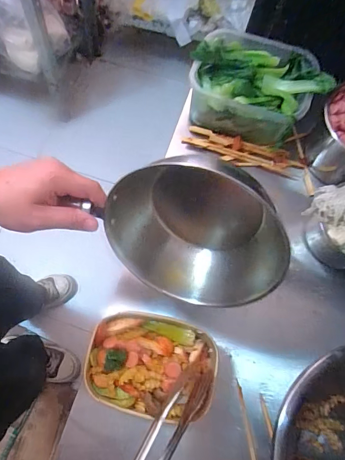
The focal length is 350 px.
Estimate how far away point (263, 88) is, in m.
0.535
